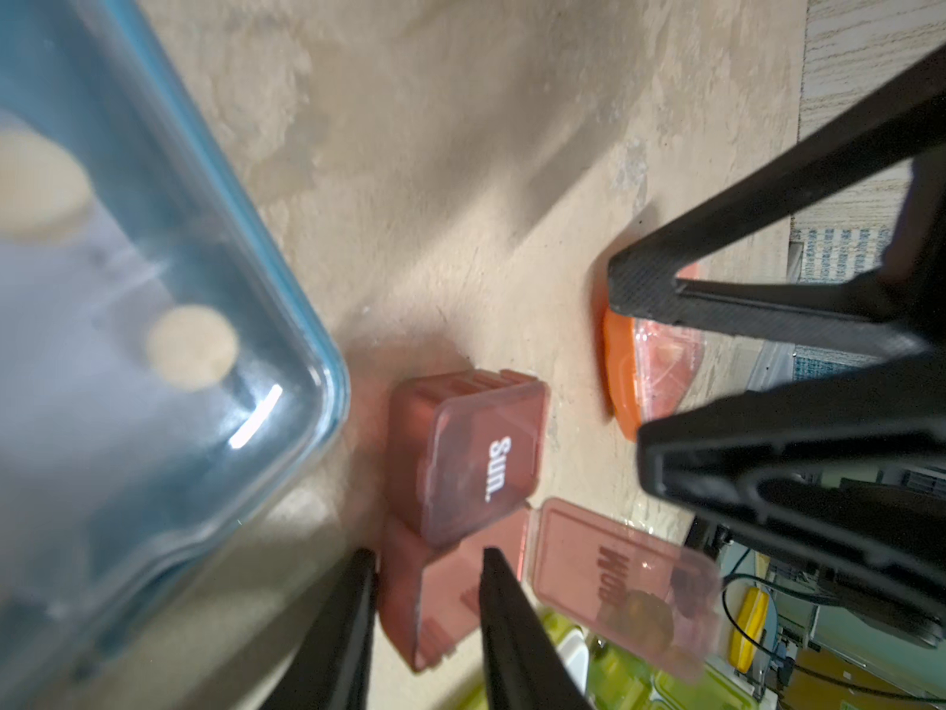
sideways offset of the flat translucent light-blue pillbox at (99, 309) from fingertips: left by 4.5 centimetres
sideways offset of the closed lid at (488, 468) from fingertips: right by 1.3 centimetres
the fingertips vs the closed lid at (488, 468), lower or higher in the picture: lower
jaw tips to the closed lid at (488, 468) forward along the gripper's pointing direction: 0.7 centimetres
